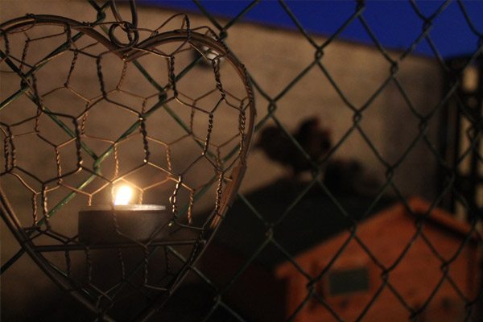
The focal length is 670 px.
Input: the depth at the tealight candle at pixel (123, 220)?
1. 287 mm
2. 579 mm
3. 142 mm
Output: 1
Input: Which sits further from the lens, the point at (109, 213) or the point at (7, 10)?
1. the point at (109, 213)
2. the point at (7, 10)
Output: 2
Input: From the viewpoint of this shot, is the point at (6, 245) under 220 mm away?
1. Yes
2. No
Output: 2
